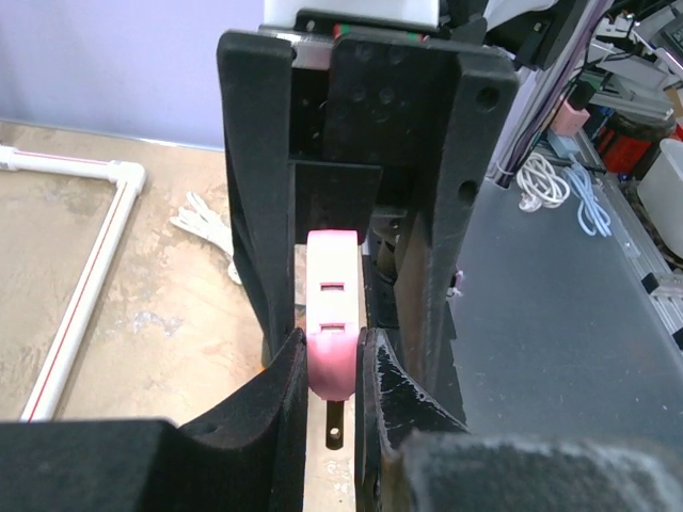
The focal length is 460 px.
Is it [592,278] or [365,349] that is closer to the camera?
[365,349]

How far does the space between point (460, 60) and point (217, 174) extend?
2.196 ft

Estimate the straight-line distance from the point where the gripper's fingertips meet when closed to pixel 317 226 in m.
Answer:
0.064

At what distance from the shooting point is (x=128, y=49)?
0.728m

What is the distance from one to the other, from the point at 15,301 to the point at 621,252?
0.949 m

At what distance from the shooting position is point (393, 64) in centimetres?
14.9

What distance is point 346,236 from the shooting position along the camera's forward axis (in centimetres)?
15.1

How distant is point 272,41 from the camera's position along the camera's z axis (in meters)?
0.135

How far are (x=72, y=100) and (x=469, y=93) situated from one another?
843 mm

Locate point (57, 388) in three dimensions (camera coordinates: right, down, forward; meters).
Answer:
(-0.288, 0.135, 0.477)

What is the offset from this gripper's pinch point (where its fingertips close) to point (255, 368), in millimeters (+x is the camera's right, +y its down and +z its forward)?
(-103, 109, 406)

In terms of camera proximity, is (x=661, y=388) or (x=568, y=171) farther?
(x=568, y=171)

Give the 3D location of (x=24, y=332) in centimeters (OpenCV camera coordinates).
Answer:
(-35.6, 8.6, 53.1)

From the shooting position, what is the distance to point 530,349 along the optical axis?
638mm

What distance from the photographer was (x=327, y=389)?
118 mm

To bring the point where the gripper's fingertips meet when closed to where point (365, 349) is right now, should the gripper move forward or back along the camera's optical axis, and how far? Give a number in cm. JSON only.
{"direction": "back", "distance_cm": 3.0}

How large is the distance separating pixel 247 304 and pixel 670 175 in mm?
1023

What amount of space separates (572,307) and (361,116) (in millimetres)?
670

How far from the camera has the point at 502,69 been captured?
0.472 feet

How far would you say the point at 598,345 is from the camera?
2.190 feet

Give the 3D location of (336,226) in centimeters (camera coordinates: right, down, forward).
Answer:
(-0.2, -1.3, 19.9)

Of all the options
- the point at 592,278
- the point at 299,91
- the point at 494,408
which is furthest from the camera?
the point at 592,278

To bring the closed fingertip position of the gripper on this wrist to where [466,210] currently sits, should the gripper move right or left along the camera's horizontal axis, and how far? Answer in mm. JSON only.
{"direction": "right", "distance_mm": 44}

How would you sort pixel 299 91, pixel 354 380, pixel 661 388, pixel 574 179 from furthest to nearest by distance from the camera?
pixel 574 179 > pixel 661 388 > pixel 299 91 > pixel 354 380

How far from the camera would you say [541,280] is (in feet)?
2.415

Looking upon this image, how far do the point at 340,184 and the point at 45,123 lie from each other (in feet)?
2.786

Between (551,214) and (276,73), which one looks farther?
(551,214)
